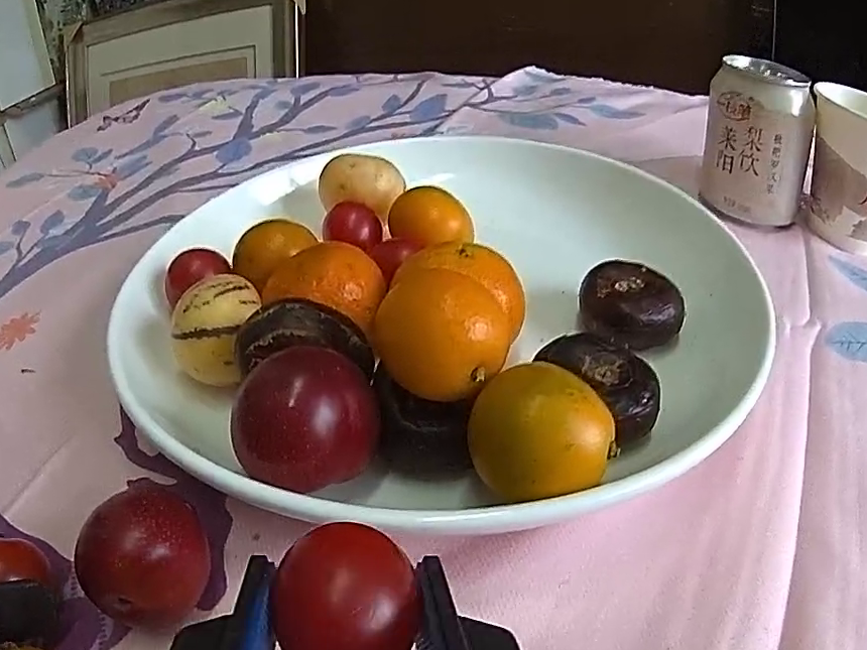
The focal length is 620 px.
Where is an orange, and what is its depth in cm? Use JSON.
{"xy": [441, 335], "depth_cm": 15.5}
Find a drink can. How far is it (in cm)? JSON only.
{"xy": [759, 116], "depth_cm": 24.2}
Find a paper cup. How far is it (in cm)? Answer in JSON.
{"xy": [849, 184], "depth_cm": 23.2}
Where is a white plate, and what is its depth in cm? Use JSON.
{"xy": [558, 212], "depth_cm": 28.6}
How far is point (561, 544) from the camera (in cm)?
17.0
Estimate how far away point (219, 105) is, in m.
0.528
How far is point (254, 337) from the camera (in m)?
0.186
